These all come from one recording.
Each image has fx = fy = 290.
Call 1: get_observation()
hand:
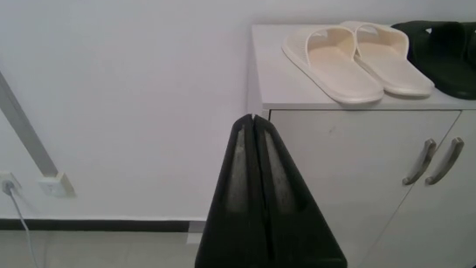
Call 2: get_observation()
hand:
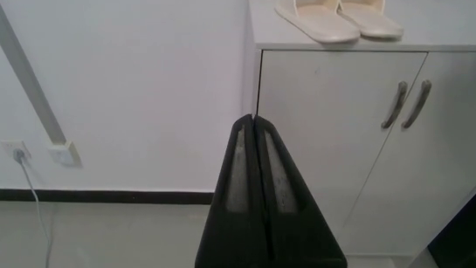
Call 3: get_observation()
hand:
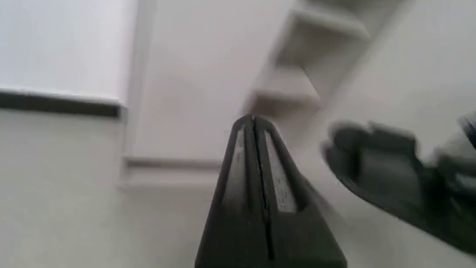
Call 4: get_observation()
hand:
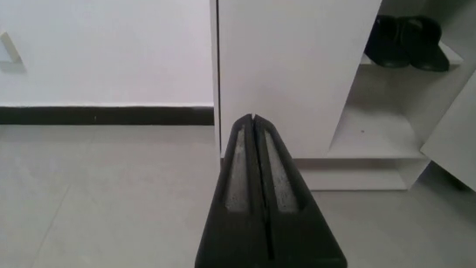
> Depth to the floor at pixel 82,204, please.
626mm
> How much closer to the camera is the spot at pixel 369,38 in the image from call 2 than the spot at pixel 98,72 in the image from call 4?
315mm
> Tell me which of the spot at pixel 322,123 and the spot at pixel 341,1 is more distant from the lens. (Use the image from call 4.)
the spot at pixel 322,123
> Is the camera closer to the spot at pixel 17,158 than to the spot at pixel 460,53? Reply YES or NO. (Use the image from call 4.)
NO
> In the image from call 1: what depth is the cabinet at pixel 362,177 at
394mm
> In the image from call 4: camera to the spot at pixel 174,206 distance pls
634mm
